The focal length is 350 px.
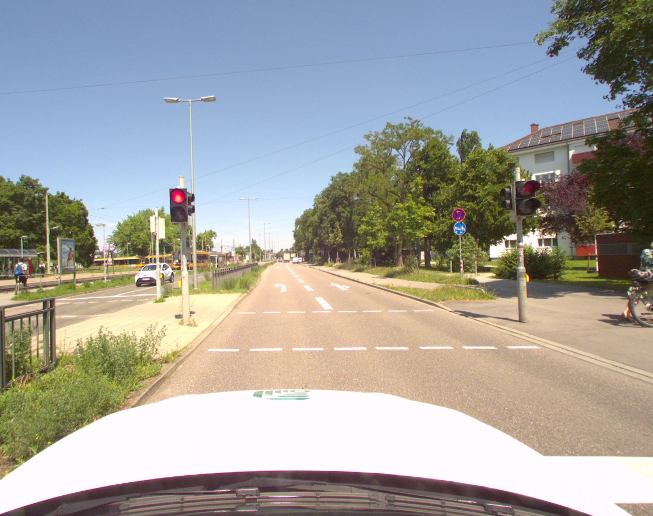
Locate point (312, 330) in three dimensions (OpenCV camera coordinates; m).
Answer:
(-0.35, 1.52, 7.52)

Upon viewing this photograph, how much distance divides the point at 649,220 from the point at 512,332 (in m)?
9.22

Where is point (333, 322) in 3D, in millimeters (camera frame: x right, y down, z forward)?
(99, 1481, 8300)

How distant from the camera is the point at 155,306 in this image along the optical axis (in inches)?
422

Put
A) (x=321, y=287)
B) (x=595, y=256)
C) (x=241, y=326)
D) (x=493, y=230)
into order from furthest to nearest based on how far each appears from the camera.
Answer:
(x=493, y=230)
(x=595, y=256)
(x=321, y=287)
(x=241, y=326)

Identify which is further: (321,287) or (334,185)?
(334,185)

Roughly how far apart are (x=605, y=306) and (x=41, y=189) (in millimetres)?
65881

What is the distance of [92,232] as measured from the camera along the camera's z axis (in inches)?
2797

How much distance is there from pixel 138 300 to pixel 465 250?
902 inches

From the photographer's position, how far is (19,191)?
45392mm

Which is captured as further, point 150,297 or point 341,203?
point 341,203

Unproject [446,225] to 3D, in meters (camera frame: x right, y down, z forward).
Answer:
(10.03, -2.78, 32.18)

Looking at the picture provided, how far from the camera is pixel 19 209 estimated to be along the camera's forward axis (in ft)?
164

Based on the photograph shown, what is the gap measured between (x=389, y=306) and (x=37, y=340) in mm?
8940

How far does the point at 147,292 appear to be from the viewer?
57.0ft

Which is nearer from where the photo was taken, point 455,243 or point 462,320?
point 462,320

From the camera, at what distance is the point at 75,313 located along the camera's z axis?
10.1 meters

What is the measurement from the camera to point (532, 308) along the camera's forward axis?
984 centimetres

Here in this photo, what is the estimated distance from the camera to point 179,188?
7.37 meters

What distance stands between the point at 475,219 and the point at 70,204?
77.2 meters

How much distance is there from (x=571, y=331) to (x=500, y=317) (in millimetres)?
1744

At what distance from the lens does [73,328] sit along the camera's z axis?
7.03m

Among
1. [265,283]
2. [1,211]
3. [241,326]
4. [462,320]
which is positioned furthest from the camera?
[1,211]
